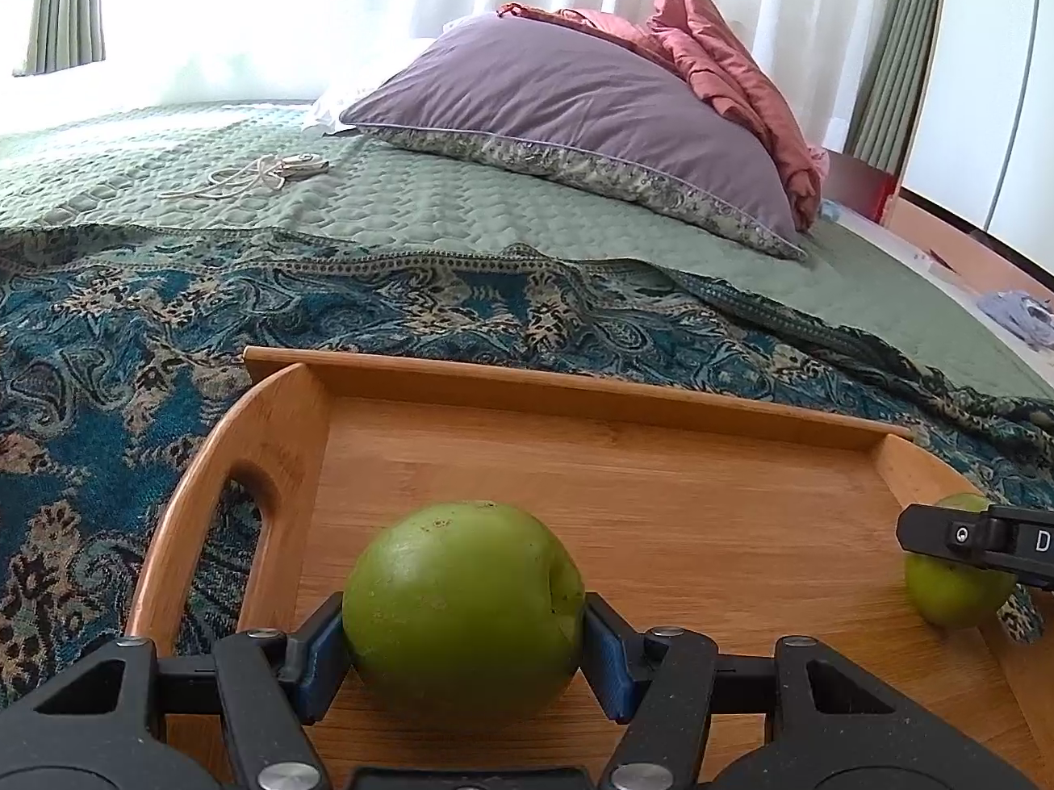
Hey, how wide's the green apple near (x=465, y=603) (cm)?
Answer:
5.1 cm
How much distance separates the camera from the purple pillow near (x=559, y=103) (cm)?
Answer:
74.1 cm
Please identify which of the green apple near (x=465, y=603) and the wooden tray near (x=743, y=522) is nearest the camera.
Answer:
the green apple
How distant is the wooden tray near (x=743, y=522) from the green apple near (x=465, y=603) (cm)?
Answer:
17.4 cm
